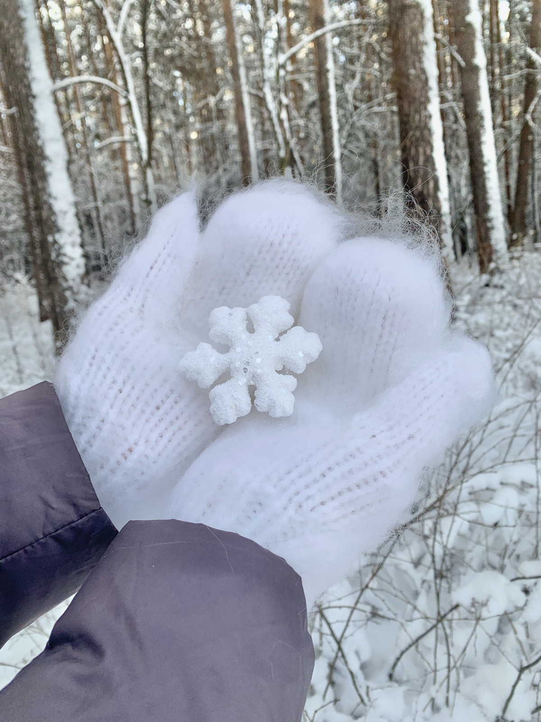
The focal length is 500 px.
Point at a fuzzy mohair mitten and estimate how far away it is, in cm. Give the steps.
Position in the image: (348, 420)
Endpoints: (265, 544), (438, 276)
Size in the image = sqrt((438 - 265)^2 + (544 - 276)^2) = 319 px
Actual size ≈ 16.4 cm
Distance = focal length * actual size / size in the image = 500 * 16.4 / 319 = 25.7 cm
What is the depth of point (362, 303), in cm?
27.3
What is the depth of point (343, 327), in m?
0.28
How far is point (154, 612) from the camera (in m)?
0.21
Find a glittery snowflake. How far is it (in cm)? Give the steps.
Position in the image: (252, 359)
Endpoints: (209, 395), (293, 322)
Size in the image = sqrt((293 - 209)^2 + (395 - 322)^2) = 111 px
Actual size ≈ 6.2 cm
Distance = focal length * actual size / size in the image = 500 * 6.2 / 111 = 27.9 cm
